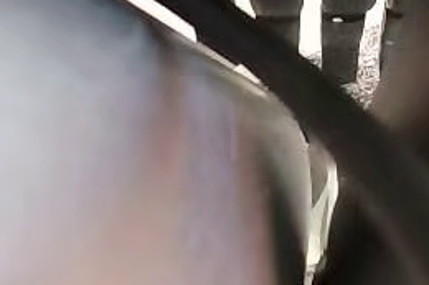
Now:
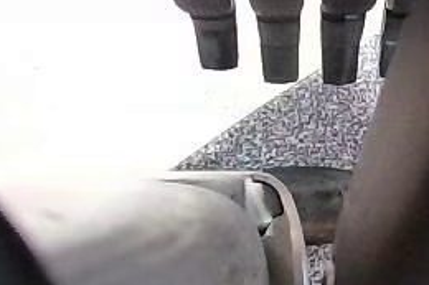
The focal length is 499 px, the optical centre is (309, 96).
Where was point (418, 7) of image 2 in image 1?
on the gripper
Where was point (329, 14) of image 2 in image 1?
on the gripper
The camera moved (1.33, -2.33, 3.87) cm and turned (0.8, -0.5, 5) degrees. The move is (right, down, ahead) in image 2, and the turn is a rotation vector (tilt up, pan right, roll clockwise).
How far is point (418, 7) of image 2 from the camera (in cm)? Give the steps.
In image 1: it moves with the camera, so can't triangulate
Depth: about 6.9 cm
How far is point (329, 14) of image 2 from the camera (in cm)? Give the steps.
In image 1: it moves with the camera, so can't triangulate
Depth: about 15.3 cm
